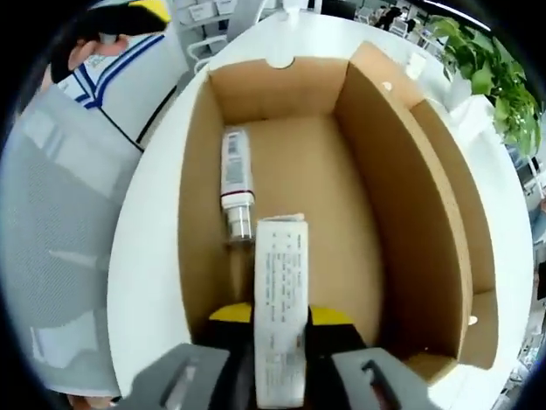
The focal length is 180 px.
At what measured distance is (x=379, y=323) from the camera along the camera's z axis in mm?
125

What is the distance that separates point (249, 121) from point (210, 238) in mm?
161

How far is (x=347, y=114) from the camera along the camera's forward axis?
185mm

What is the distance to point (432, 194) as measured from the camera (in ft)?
0.287

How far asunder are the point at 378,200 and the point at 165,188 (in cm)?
23.3

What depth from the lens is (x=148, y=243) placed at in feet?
0.551

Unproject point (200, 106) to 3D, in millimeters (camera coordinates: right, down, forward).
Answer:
(-60, -82, 127)

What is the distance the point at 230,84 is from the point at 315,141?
4.59 inches

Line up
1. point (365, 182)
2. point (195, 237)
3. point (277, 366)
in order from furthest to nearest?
point (365, 182) → point (195, 237) → point (277, 366)

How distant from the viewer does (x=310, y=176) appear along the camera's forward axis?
18.5 centimetres

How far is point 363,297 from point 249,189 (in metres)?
0.141

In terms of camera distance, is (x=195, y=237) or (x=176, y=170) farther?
(x=176, y=170)

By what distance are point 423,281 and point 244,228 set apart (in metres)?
0.149

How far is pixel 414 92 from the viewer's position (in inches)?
6.78

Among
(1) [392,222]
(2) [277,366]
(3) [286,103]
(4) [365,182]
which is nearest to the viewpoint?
(2) [277,366]

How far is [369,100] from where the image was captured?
0.137 m

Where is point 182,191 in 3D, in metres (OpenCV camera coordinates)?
(-0.049, -0.008, 0.090)

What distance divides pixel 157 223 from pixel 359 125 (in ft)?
0.795

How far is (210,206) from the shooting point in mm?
131

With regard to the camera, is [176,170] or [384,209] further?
[176,170]

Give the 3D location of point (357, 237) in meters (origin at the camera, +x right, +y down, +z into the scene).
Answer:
(0.080, 0.030, 0.159)

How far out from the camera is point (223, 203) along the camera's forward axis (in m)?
0.151

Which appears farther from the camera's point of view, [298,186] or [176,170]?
[176,170]
